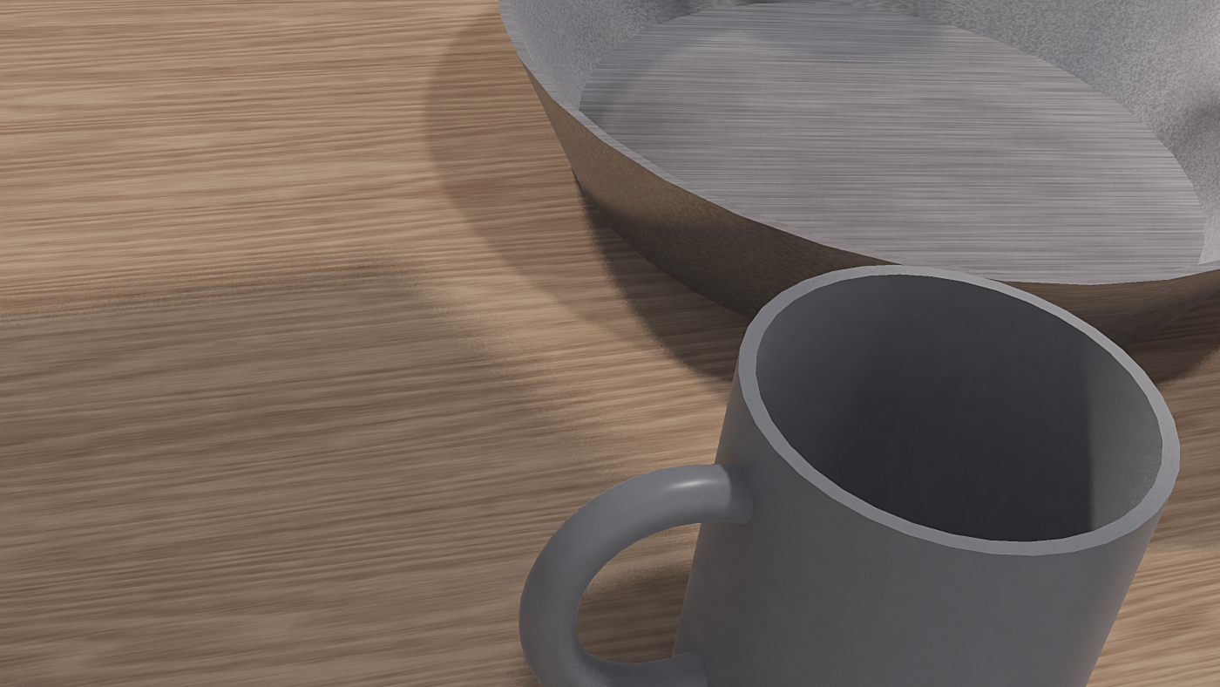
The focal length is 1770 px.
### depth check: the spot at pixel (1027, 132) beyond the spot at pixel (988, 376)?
Yes

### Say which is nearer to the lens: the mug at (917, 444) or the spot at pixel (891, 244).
mug at (917, 444)

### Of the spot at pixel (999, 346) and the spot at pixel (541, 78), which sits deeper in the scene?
spot at pixel (541, 78)

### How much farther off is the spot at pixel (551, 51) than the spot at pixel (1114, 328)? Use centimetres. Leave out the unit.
6.9

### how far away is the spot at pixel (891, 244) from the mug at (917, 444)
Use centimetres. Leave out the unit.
13.7

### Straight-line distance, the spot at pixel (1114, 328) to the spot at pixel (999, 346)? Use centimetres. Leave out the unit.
11.4

